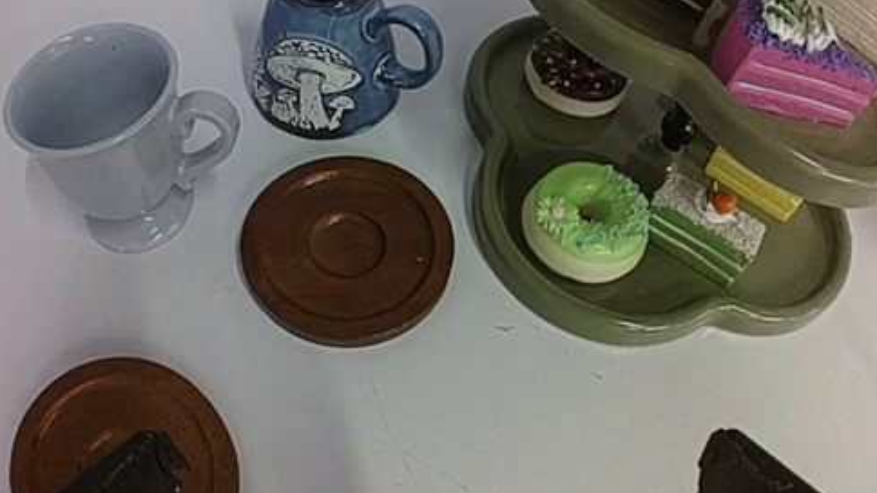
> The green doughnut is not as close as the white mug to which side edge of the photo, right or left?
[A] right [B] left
B
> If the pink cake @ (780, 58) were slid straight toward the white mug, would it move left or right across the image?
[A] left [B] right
A
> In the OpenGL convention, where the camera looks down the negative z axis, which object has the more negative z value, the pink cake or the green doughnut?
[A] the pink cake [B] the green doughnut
B
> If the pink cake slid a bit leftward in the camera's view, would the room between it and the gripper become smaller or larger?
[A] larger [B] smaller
B
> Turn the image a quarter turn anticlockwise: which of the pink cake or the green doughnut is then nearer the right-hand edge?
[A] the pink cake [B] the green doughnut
B
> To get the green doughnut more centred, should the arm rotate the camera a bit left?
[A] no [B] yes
A
